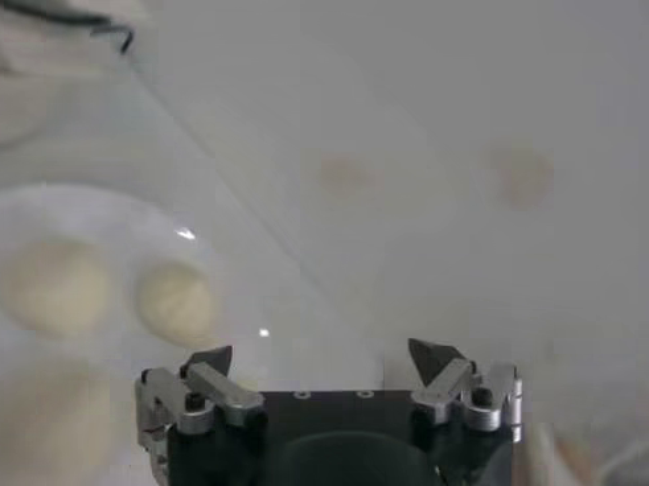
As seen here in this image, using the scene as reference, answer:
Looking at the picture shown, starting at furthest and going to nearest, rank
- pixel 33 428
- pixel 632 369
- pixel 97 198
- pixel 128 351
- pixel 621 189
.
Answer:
pixel 632 369, pixel 621 189, pixel 97 198, pixel 128 351, pixel 33 428

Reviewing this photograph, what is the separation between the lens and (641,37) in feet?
1.607

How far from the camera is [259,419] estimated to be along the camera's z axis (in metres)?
0.148

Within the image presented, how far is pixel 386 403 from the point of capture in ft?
0.519

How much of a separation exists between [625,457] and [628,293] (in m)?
0.200

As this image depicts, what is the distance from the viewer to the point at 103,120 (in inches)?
20.69

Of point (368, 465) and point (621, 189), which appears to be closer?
point (368, 465)

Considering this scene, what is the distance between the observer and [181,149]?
0.615 metres

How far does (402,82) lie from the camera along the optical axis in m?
0.562

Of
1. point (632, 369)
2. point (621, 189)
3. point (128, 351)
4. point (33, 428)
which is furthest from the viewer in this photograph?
point (632, 369)

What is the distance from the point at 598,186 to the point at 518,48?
0.627 ft

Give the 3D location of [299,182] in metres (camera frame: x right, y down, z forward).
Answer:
(-0.038, -0.087, 0.634)

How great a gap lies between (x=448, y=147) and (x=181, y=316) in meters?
0.387

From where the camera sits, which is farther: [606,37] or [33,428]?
[606,37]

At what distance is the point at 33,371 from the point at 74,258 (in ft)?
0.360

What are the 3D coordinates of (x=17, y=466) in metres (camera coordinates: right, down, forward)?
(-0.185, 0.135, 0.248)

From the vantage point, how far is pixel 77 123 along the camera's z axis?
485 millimetres

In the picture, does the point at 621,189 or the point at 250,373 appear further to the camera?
the point at 621,189

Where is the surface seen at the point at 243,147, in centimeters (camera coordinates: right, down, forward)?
(-12.0, -14.1, 64.1)

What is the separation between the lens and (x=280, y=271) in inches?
24.54

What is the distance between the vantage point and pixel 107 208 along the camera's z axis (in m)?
0.410

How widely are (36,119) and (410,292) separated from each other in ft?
1.639

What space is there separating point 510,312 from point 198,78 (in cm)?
55.3
